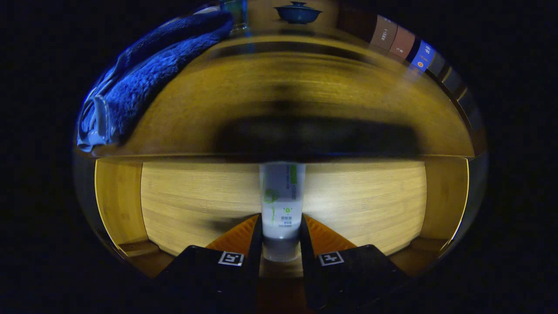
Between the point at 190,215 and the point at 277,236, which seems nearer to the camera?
the point at 277,236

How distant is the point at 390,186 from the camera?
14.3 cm

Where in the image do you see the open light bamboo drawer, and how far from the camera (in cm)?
(196, 196), 14.2 cm

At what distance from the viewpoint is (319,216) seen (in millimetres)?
139

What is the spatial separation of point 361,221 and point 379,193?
0.148ft

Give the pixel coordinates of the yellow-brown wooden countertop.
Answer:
(305, 87)

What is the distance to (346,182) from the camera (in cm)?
14.5

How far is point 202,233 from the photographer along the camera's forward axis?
13.4 cm

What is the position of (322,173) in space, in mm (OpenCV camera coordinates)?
(43, 13, 147)

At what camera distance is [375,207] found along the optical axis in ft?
0.46

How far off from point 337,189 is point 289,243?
8.1 centimetres

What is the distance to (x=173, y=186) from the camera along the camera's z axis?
14.4cm

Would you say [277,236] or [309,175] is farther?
[309,175]

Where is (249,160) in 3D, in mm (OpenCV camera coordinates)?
(-35, -3, 149)

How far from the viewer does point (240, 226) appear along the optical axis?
11.5 centimetres

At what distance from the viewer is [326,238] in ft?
0.31

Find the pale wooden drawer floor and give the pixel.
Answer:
[358, 196]

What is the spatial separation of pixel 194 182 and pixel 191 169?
1.8 centimetres

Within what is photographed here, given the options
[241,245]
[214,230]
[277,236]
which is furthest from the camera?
[214,230]

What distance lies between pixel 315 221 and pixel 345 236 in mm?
56
